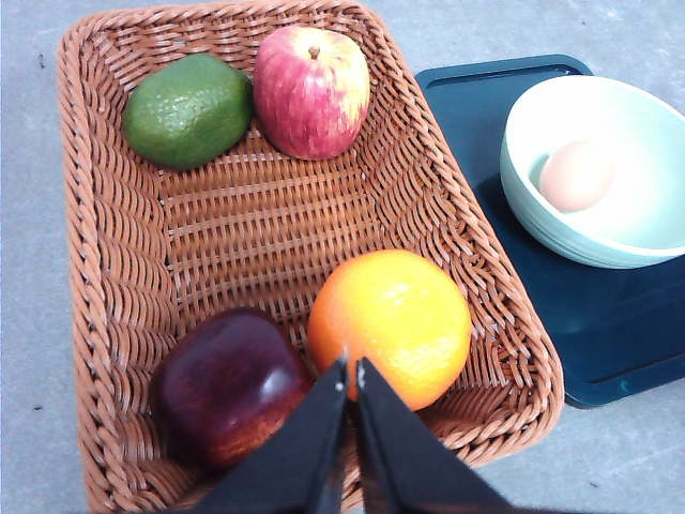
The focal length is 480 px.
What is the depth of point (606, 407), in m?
0.284
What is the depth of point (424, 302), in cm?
21.7
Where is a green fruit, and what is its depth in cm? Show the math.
Location: (188, 111)
Endpoints: (129, 144), (249, 81)
Size in the image = sqrt((249 - 129)**2 + (144 - 81)**2) = 136 px
Actual size ~ 7.9 cm
Depth = focal length * actual size / size in the image = 480 * 7.9 / 136 = 27.9 cm
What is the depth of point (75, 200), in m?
0.229
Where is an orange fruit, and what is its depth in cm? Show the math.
Location: (389, 307)
Endpoints: (311, 312), (469, 341)
Size in the image = sqrt((469 - 311)**2 + (341 - 312)**2) = 161 px
Actual size ~ 7.3 cm
Depth = focal length * actual size / size in the image = 480 * 7.3 / 161 = 21.8 cm
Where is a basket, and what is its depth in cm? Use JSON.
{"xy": [172, 248], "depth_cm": 28.1}
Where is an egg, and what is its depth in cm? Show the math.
Location: (579, 171)
Endpoints: (577, 140), (577, 210)
Size in the image = 210 - 140 = 70 px
Actual size ~ 5.0 cm
Depth = focal length * actual size / size in the image = 480 * 5.0 / 70 = 34.3 cm
